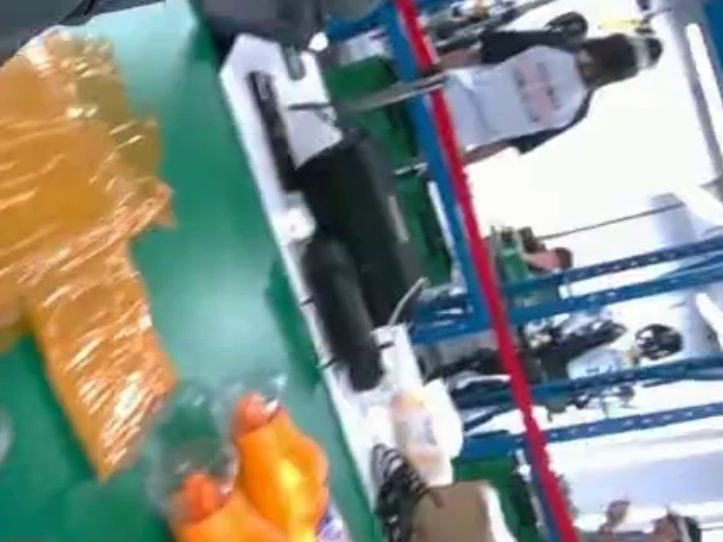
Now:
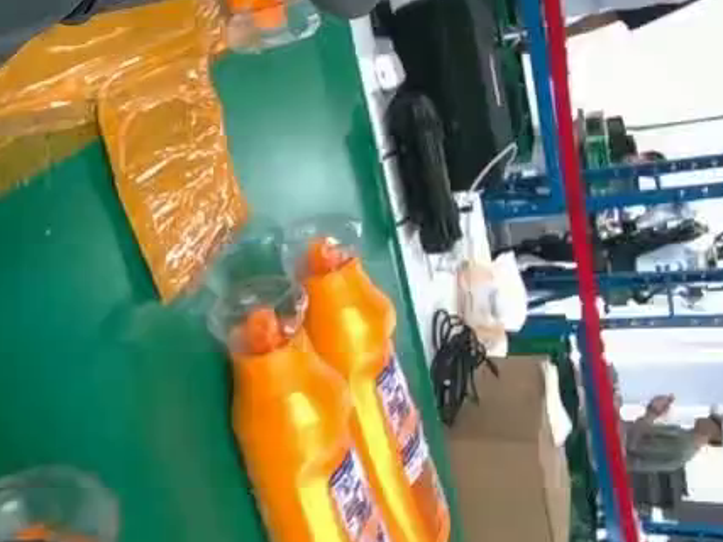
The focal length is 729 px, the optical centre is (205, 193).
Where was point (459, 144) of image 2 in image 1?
[373, 284]
